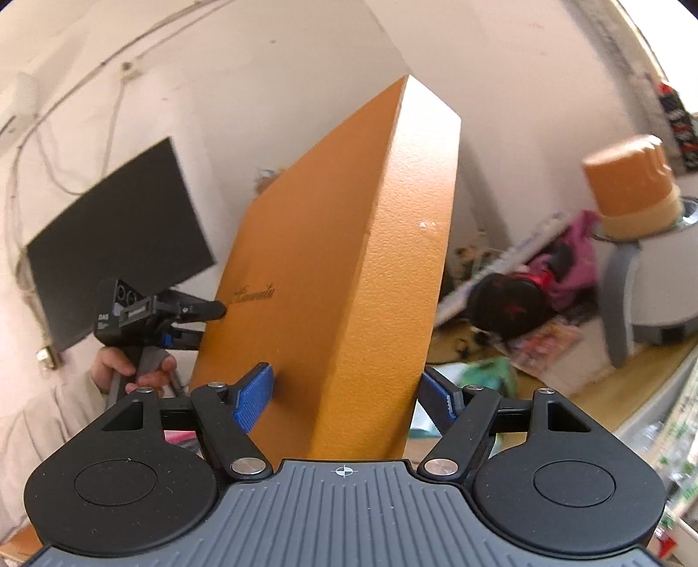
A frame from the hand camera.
For the point at column 302, row 341 versus the point at column 574, row 165, closer to the camera is the point at column 302, row 341.
Of the point at column 300, row 317 and the point at column 218, row 402, the one sitting further away is the point at column 300, row 317.
From the viewpoint of this photo, the point at column 580, row 427 is 6.4 cm away.
The point at column 416, row 114 appears at a camera distance of 14.1 cm.
The camera sees the point at column 230, row 470 at a depth of 5.5 cm.
Between the point at column 300, row 317 and the point at column 574, row 165, the distance is 57.3 cm.
